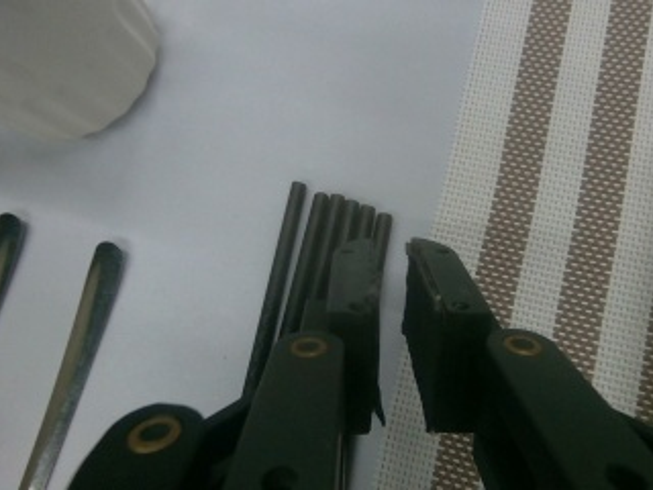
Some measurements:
Prompt: Quick one: depth of pixel (590,156)? (Unit: cm) Leave out the unit.
Response: 12.0

Prompt: what is distance between pixel (117,143) and pixel (462,150)
(Unit: cm) Leave out the unit.
Response: 10.9

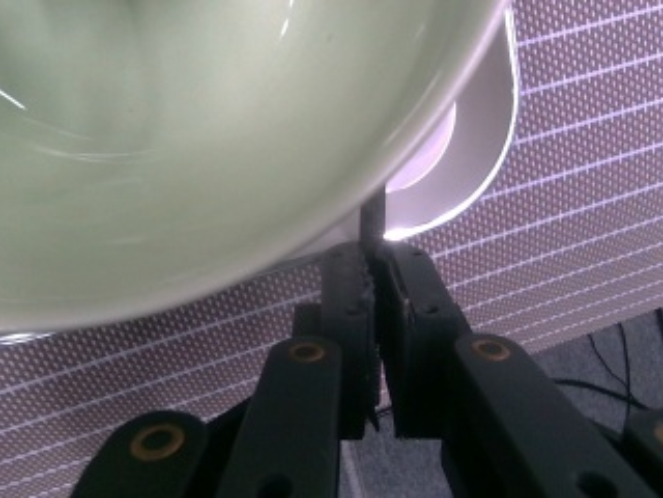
Prompt: Quick one: depth of pixel (326,345)? (Unit: cm) Leave out the unit.
Response: 7.2

Prompt: what is distance between pixel (378,447) and pixel (326,345)
(Unit: cm) Leave out the unit.
Response: 94.4

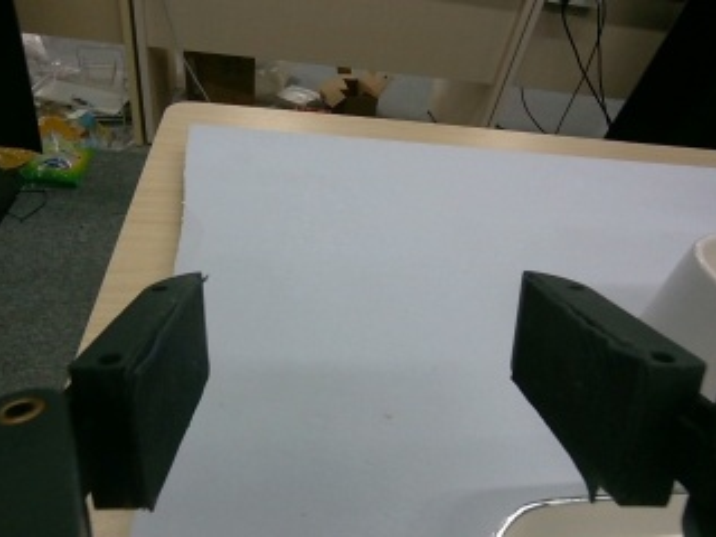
Prompt: Quick one: depth of pixel (343,475)? (Unit: cm) Leave out the unit.
Response: 17.9

Prompt: what is distance between pixel (424,148) and pixel (394,25)
(Unit: cm) Leave out the unit.
Response: 128.2

